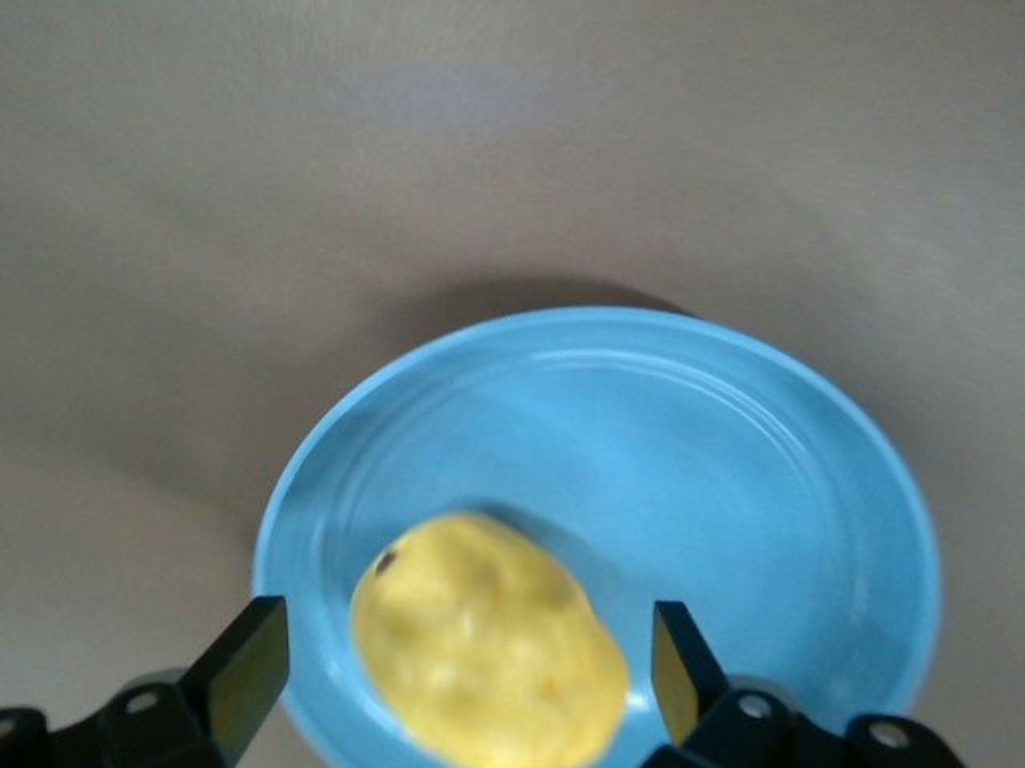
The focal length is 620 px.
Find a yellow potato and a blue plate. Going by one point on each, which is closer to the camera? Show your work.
Yellow potato: at (486, 648), depth: about 15.3 cm
Blue plate: at (670, 455), depth: about 18.6 cm
Comparison: 15.3 < 18.6
Answer: yellow potato
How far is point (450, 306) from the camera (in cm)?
18.1
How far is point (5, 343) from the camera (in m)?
0.191
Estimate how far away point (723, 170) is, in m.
0.166
